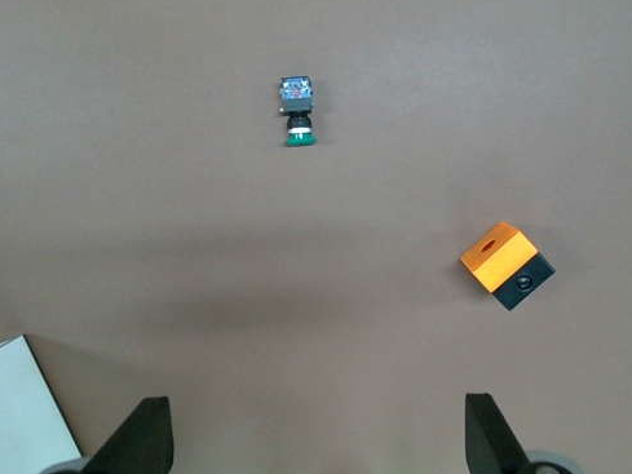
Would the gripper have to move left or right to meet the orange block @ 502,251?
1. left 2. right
2.
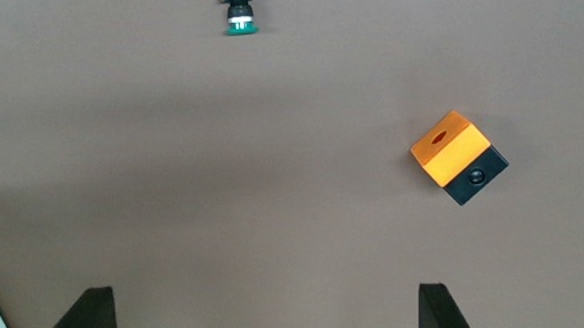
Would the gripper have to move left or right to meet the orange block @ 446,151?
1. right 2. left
1.
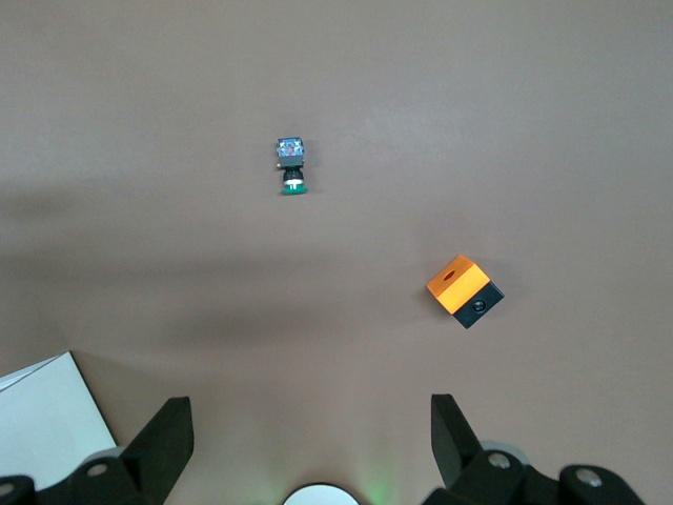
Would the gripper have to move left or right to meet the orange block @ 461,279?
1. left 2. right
2.
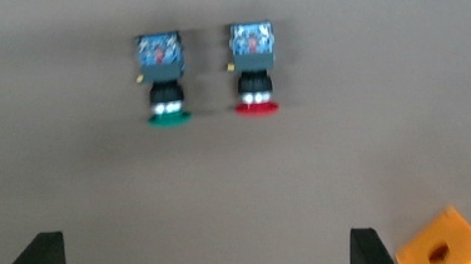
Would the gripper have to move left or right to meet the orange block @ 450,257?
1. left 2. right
2.
